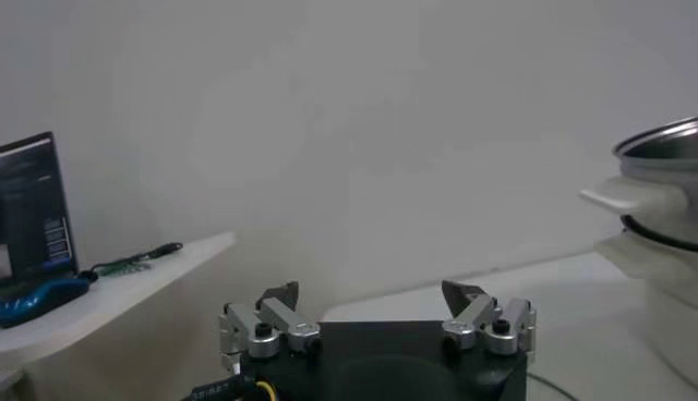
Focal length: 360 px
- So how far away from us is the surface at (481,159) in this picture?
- 63.7 cm, roughly.
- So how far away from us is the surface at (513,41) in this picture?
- 59.7 cm, roughly.
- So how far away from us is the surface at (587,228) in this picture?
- 63.5 cm, roughly.
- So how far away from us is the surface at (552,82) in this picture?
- 59.9 cm, roughly.
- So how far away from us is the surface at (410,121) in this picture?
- 64.2 cm, roughly.
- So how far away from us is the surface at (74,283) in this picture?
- 43.6 cm, roughly.
